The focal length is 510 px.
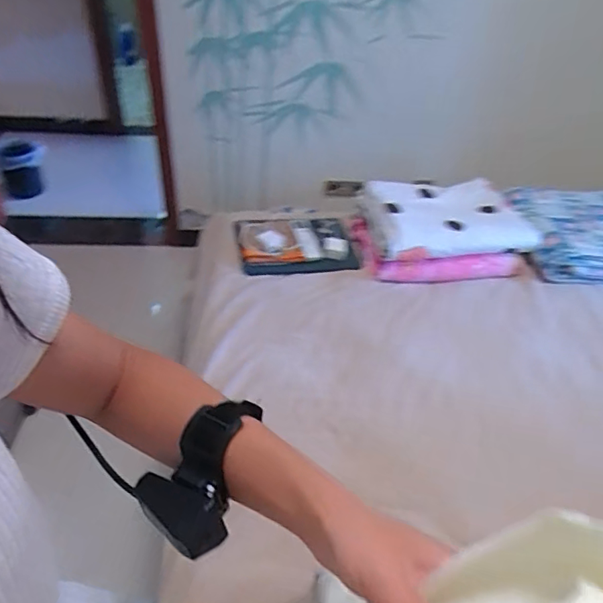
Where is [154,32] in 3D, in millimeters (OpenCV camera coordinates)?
(-561, -1027, 1974)

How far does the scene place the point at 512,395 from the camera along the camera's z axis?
44.04 inches

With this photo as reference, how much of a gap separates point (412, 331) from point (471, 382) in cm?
19.4

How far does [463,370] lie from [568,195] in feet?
2.877

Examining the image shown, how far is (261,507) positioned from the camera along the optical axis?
0.333 metres

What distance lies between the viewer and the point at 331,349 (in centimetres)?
121.4

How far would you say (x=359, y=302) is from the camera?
1.349m

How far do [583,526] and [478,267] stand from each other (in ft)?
4.221

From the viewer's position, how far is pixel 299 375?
114.5 cm

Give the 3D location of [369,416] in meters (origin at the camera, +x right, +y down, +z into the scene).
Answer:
(0.147, 0.246, 1.101)

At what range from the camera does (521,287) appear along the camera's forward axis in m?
1.371

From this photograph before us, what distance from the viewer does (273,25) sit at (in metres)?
1.906

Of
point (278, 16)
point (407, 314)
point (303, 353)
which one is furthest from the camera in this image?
point (278, 16)

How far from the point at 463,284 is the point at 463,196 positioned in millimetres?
312

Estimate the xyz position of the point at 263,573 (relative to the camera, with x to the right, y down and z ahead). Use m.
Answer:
(-0.060, 0.432, 0.819)

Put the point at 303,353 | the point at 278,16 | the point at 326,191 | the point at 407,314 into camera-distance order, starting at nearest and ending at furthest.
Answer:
the point at 303,353 → the point at 407,314 → the point at 278,16 → the point at 326,191

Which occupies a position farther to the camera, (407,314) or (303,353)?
(407,314)

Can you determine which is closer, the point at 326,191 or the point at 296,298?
the point at 296,298

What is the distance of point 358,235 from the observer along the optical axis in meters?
1.516

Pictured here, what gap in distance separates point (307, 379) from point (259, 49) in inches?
50.35

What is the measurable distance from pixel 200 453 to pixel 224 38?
1859mm

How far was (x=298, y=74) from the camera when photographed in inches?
71.75
